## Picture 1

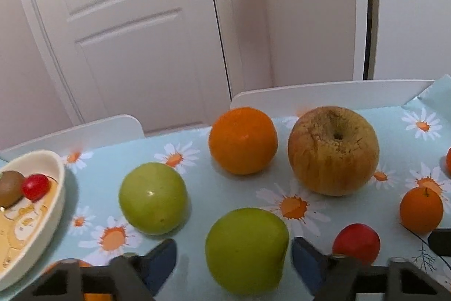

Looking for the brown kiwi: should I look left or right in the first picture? Left
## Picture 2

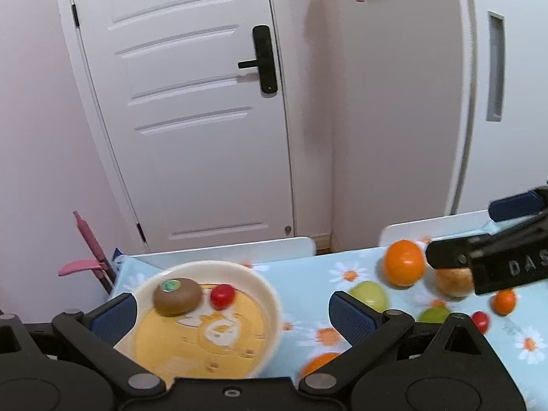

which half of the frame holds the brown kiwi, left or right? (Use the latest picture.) Left
